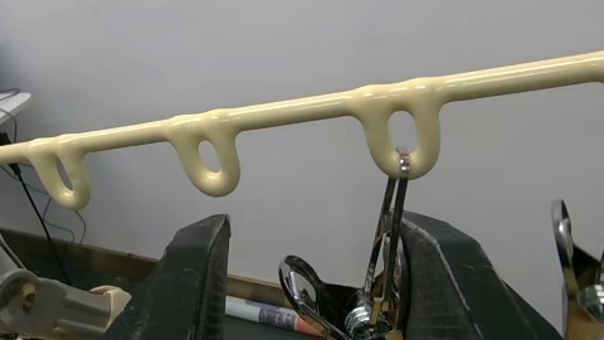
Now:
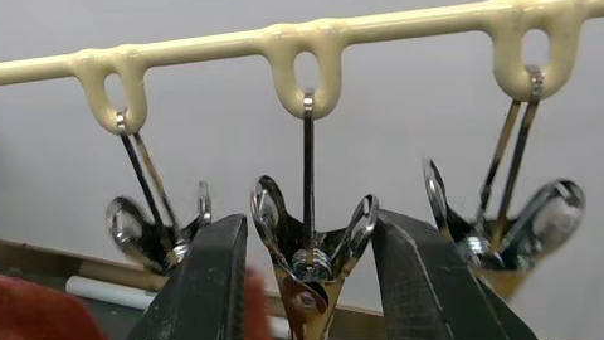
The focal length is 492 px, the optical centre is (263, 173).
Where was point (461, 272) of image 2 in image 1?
on the gripper
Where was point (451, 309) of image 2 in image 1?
on the gripper
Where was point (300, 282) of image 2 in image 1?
on the gripper
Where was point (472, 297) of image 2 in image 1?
on the gripper
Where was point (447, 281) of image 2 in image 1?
on the gripper
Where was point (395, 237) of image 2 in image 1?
on the gripper
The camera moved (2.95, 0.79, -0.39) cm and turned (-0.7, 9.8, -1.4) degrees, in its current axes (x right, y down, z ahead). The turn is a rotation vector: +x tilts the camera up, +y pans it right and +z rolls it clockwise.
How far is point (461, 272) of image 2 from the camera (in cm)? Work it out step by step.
In image 1: it moves with the camera, so can't triangulate
Estimated depth ≈ 7.4 cm
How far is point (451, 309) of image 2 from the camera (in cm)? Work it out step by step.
In image 1: it moves with the camera, so can't triangulate
Estimated depth ≈ 6.8 cm
